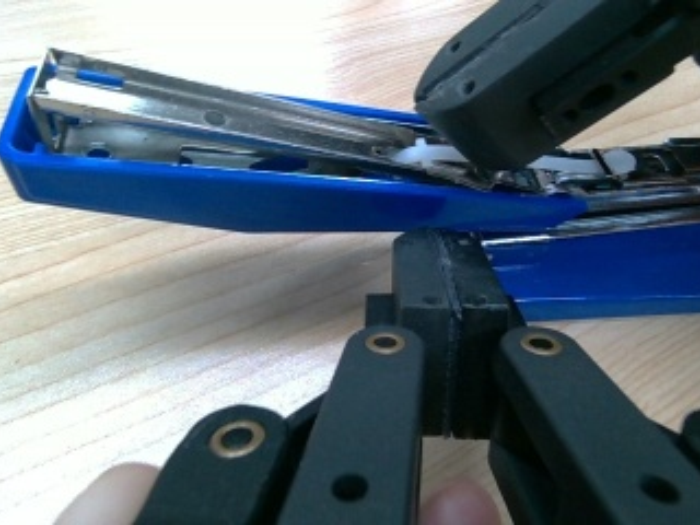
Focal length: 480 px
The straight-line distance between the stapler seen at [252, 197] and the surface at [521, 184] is 5.8cm.
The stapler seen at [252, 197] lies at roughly 9.0cm from the camera.
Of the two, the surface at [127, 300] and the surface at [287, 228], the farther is the surface at [127, 300].
